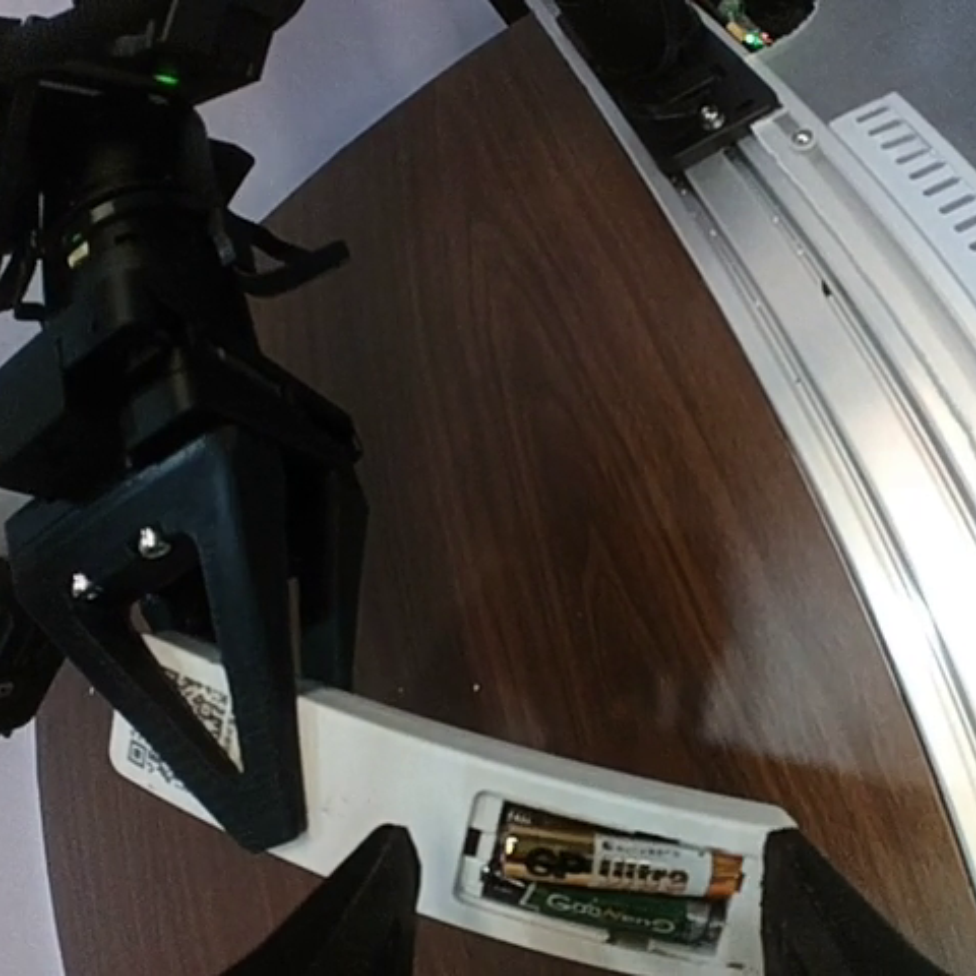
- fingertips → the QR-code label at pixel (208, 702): 8 centimeters
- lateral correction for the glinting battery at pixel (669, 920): right
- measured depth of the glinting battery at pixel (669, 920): 11 centimeters
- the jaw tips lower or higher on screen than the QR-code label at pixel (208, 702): lower
